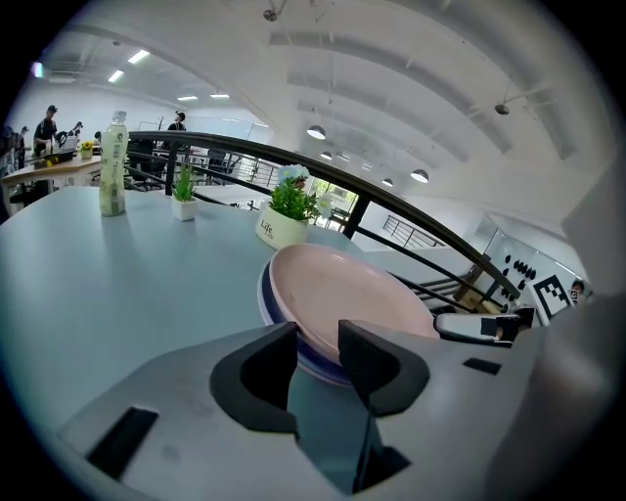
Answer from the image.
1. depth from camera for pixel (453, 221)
approx. 333.6 centimetres
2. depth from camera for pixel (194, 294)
approx. 14.8 centimetres
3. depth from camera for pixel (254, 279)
approx. 21.8 centimetres
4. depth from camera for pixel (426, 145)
approx. 320.9 centimetres
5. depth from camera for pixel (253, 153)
approx. 67.0 centimetres
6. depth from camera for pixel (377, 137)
approx. 400.0 centimetres
